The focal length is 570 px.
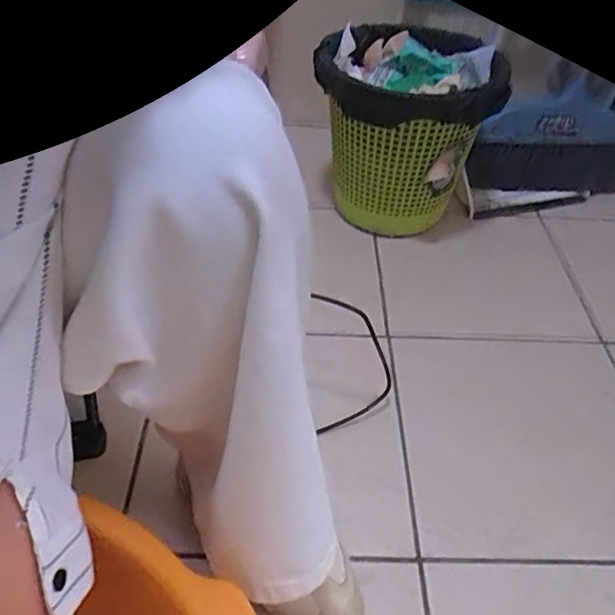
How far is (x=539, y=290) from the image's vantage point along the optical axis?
3.409 feet

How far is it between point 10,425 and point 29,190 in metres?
0.112

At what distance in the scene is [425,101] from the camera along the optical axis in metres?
0.820

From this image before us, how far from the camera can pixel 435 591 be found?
21.44 inches

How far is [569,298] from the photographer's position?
3.062ft

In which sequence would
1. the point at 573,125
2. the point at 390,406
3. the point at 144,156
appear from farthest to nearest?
1. the point at 573,125
2. the point at 390,406
3. the point at 144,156

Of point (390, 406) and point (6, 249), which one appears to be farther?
point (390, 406)

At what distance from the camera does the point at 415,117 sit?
821mm

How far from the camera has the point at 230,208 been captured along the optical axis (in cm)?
23.2

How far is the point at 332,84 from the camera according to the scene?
2.834 ft

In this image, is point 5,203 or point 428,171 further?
point 428,171

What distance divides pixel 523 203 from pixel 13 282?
1079 mm

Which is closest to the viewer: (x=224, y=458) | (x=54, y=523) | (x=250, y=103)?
(x=250, y=103)

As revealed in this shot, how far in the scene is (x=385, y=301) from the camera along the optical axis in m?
0.858

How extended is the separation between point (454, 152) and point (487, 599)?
0.627m

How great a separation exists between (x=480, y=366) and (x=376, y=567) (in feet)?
1.056

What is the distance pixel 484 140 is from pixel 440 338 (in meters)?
0.718

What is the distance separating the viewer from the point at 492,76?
879mm

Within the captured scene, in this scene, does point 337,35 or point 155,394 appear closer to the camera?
point 155,394

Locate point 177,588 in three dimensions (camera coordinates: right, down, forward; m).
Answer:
(-0.073, 0.158, 0.318)

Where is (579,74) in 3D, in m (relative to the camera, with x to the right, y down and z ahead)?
(0.569, -0.488, 1.184)

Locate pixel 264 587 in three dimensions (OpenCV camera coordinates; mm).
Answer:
(-27, 174, 351)

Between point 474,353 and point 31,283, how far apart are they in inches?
24.75
